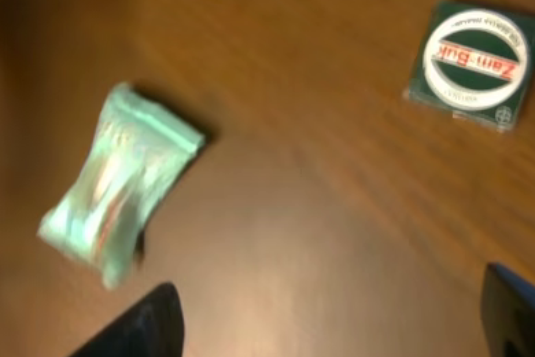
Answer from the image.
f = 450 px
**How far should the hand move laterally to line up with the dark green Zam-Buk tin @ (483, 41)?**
That's 3.7 in right.

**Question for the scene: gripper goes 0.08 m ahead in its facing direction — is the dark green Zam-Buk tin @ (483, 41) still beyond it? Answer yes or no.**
Yes

